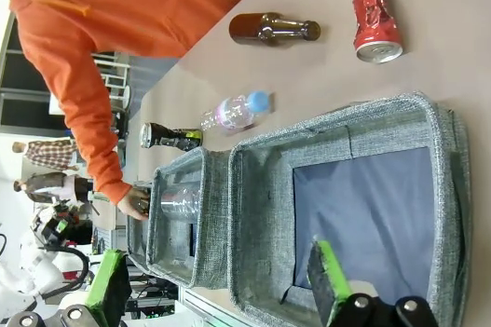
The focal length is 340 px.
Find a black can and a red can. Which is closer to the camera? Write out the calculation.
Black can: pixel (170, 136), depth ≈ 71.7 cm
Red can: pixel (369, 9), depth ≈ 29.9 cm
Depths: 29.9 < 71.7
Closer: red can
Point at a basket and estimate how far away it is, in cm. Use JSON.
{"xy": [339, 124], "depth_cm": 30.8}
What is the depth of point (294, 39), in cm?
43.9
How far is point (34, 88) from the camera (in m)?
5.150
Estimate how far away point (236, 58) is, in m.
0.627
